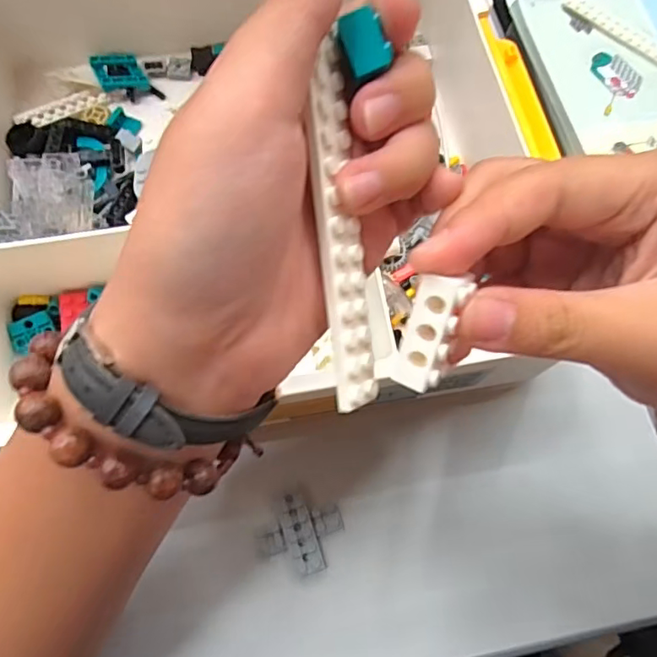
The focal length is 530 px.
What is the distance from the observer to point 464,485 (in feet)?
0.994

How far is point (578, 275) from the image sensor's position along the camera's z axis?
17.6cm

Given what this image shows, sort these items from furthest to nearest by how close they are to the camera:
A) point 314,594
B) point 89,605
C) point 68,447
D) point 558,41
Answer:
1. point 558,41
2. point 314,594
3. point 89,605
4. point 68,447

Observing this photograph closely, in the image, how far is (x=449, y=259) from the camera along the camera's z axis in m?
0.130

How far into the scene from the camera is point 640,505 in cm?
29.6

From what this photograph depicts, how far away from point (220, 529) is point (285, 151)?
9.22 inches

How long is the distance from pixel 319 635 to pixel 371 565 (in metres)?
0.043

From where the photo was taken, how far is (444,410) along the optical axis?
1.021 feet

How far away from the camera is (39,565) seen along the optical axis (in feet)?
0.594

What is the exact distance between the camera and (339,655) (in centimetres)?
27.0

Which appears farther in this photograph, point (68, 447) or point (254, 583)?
point (254, 583)

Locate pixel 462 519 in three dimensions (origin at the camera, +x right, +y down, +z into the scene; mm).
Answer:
(76, 109, 298)

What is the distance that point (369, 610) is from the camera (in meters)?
0.280

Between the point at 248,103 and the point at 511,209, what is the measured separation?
0.223 feet

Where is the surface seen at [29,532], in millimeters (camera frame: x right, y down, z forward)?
(-103, 70, 181)

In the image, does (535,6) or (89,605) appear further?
(535,6)

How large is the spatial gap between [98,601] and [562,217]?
19.6 cm

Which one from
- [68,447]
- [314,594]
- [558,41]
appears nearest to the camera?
[68,447]

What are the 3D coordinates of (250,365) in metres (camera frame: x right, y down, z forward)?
(-0.020, 0.010, 0.137)

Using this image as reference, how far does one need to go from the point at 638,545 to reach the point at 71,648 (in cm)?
28.3

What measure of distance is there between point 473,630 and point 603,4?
46.4 centimetres

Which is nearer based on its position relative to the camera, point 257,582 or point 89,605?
point 89,605

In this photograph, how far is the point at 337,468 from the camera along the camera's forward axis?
300mm
